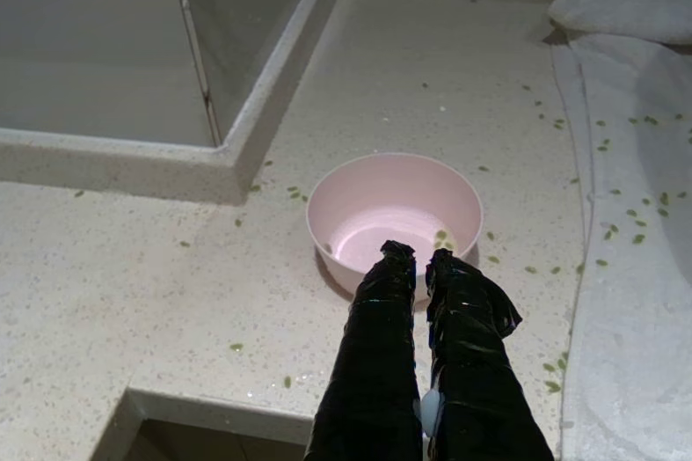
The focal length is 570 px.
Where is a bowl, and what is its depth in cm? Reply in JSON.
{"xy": [395, 212], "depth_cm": 45.7}
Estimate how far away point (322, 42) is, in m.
0.638
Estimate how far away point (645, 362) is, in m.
0.372
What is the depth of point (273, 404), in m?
0.354
